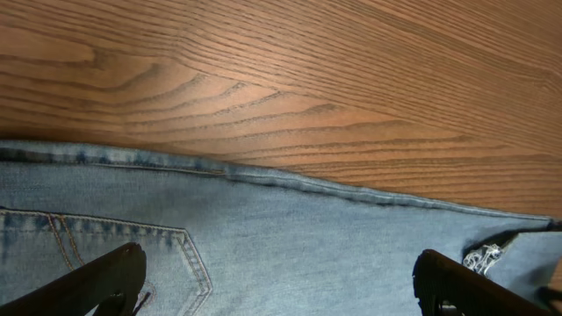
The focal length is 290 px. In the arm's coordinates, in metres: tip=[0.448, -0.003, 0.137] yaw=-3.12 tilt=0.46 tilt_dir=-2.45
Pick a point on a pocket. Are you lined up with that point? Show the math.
Pocket: at (51, 241)
Spot straight below the gripper: (214, 170)
Error right in the image ≈ -0.114 m
Error up in the image ≈ -0.043 m
Image right, in the arm's axes = (cos(yaw), sin(yaw)) = (cos(-3.12), sin(-3.12)) = (-1.000, -0.022)
Image up, in the arm's axes = (-sin(yaw), cos(yaw)) = (0.022, -1.000)
Move = error right × image right + error up × image up = -0.114 × (-1.000, -0.022) + (-0.043) × (0.022, -1.000) = (0.113, 0.046) m
New position = tip + move = (0.448, -0.003) + (0.113, 0.046) = (0.561, 0.043) m
Length of the move = √(0.113² + 0.046²) = 0.122 m
Lined up (within 0.02 m)? 0.122 ≥ 0.02, so no
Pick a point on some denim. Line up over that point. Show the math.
Denim: at (270, 241)
Spot straight below the gripper: (214, 170)
Error right in the image ≈ 0.046 m
Error up in the image ≈ -0.070 m
Image right, in the arm's axes = (cos(yaw), sin(yaw)) = (cos(-3.12), sin(-3.12)) = (-1.000, -0.022)
Image up, in the arm's axes = (-sin(yaw), cos(yaw)) = (0.022, -1.000)
Move = error right × image right + error up × image up = 0.046 × (-1.000, -0.022) + (-0.070) × (0.022, -1.000) = (-0.048, 0.069) m
New position = tip + move = (0.448, -0.003) + (-0.048, 0.069) = (0.400, 0.066) m
Length of the move = √((-0.048)² + 0.069²) = 0.084 m
Lined up before the move (within 0.02 m)? 0.084 ≥ 0.02, so no
